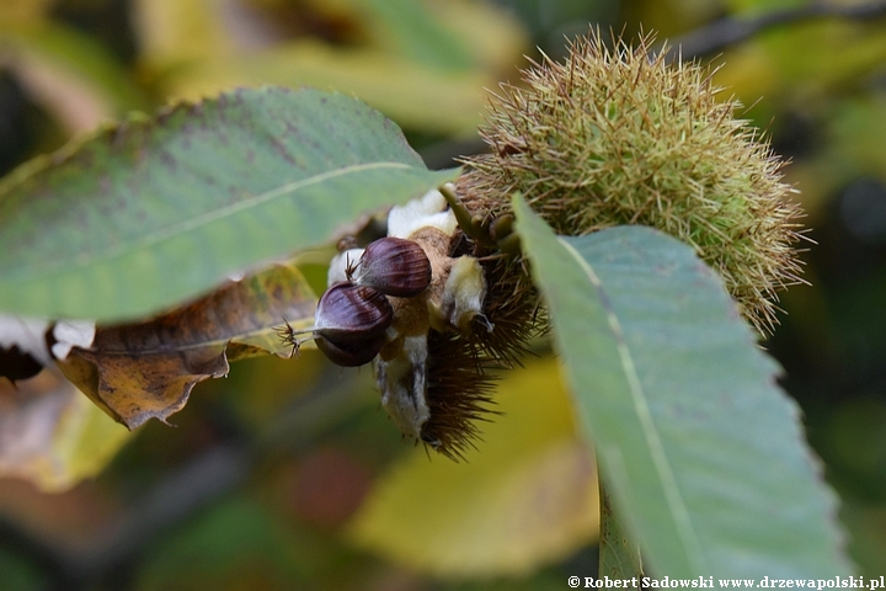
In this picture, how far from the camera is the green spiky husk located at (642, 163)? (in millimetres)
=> ~267 millimetres
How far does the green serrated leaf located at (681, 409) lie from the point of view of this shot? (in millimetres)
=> ~213 millimetres
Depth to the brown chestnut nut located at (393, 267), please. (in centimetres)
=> ~26.6 centimetres
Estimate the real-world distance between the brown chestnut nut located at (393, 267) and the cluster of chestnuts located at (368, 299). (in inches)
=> ~0.3 inches
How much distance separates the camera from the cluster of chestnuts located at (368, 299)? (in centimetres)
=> ~26.5 centimetres
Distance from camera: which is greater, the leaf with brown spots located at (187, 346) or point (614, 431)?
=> The leaf with brown spots located at (187, 346)
